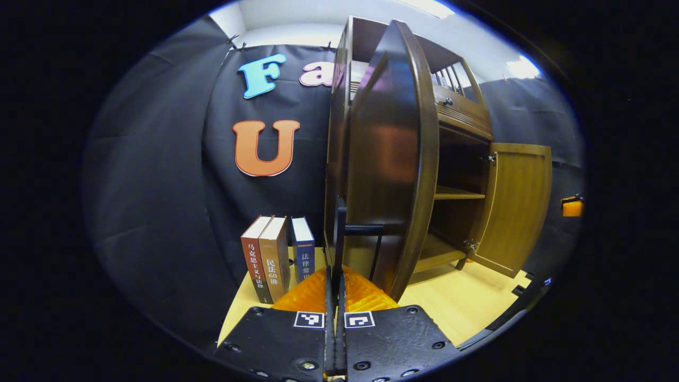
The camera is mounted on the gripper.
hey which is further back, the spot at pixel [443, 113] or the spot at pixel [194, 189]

the spot at pixel [194, 189]

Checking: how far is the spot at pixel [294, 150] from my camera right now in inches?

28.1 inches

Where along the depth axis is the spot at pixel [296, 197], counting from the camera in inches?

29.7 inches

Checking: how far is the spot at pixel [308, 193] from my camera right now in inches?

30.3 inches

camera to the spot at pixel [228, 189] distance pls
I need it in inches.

25.8 inches

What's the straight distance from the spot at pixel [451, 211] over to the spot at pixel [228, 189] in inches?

39.1 inches

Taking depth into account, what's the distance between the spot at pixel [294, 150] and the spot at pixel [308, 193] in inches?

9.1 inches

